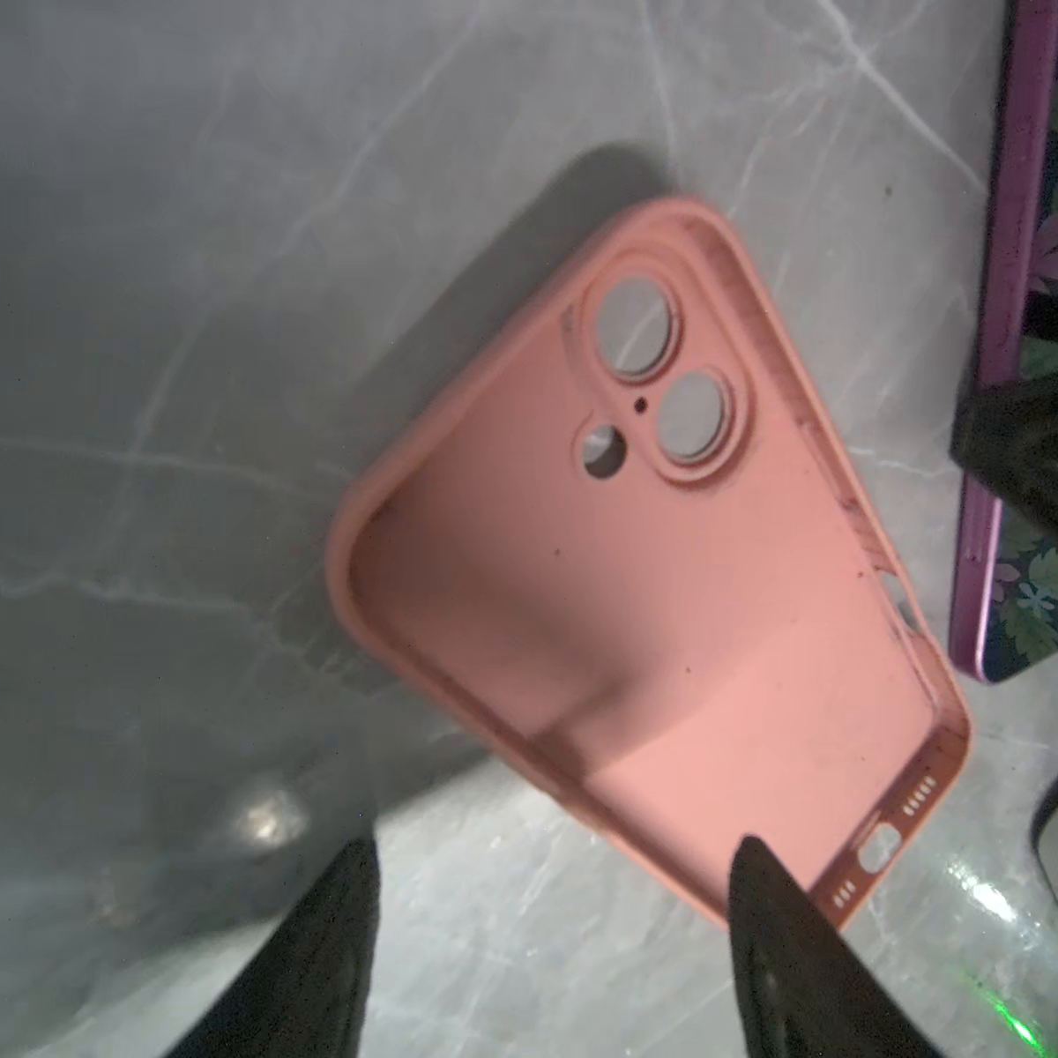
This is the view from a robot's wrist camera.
| the salmon-pink phone case at column 654, row 622 width across (cm) | 7.6 |
| the salmon-pink phone case at column 654, row 622 observed depth (cm) | 10.6 |
| the pink phone case at column 1024, row 160 z distance from camera (cm) | 10.8 |
